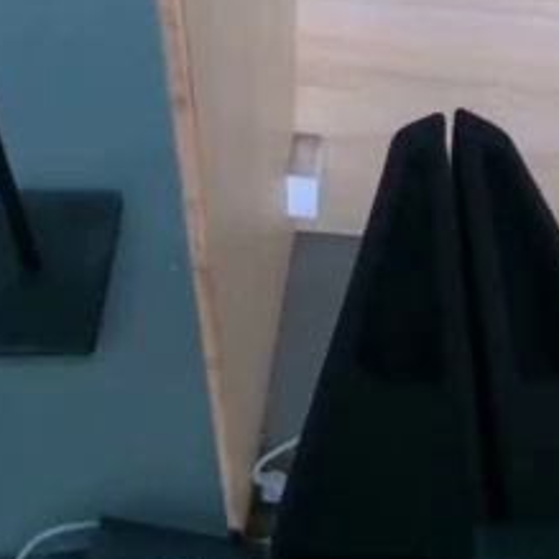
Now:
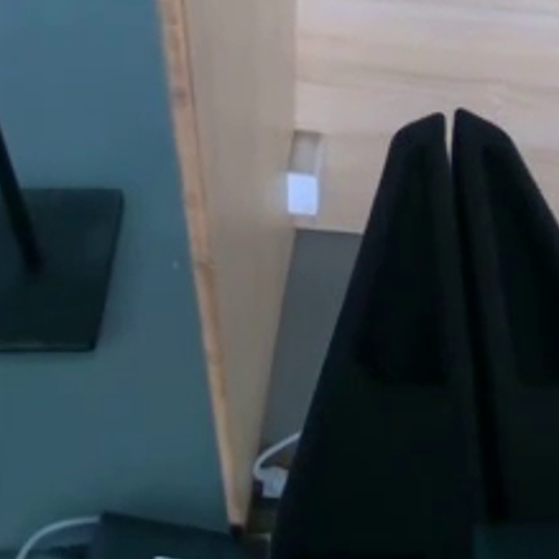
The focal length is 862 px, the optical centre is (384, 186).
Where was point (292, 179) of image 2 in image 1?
[292, 182]
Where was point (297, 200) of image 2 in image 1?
[297, 203]
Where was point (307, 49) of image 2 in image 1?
[307, 52]
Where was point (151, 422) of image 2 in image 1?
[150, 426]
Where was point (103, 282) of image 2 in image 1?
[102, 285]
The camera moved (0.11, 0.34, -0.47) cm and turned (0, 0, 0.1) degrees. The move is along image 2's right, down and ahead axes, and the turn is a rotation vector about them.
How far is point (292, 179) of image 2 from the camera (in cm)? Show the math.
In image 1: (292, 182)
Lens distortion: small
With the camera's turn undone = (292, 182) rotated by (0, 0, -0.1) degrees = (292, 182)
Shift in y = 182 − 179 = 3 px, too small to triangulate
Depth ≈ 109.3 cm
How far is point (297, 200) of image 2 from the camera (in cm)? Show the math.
In image 1: (297, 203)
Lens distortion: small
With the camera's turn undone = (297, 203) rotated by (0, 0, -0.1) degrees = (297, 203)
Shift in y = 203 − 200 = 3 px, too small to triangulate
Depth ≈ 111.0 cm
